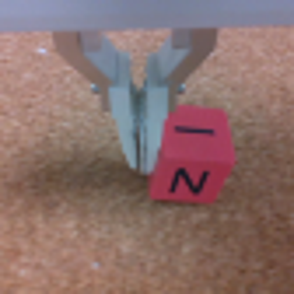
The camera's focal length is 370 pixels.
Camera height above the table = 16.6 cm
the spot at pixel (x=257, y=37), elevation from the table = 0.0 cm
